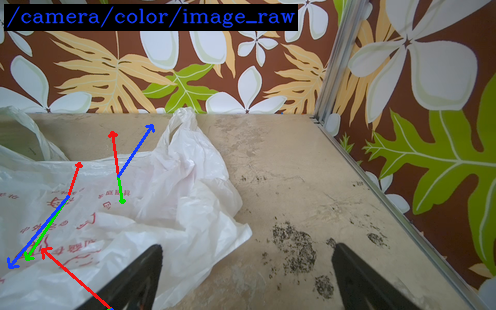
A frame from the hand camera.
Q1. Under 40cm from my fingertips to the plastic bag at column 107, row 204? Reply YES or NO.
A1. YES

